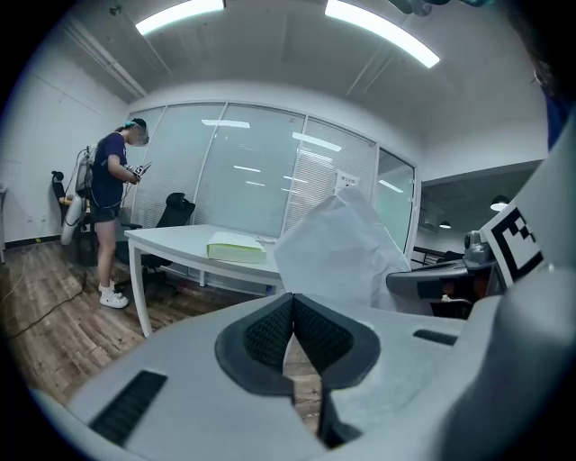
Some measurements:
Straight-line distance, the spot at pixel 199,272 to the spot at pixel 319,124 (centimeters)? 243.4 centimeters or so.
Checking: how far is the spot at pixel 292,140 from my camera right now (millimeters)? Close to 1497 millimeters.
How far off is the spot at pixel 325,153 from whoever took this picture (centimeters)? It's 156.3 centimeters away.
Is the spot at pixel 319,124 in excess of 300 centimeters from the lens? no
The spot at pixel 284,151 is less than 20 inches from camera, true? no
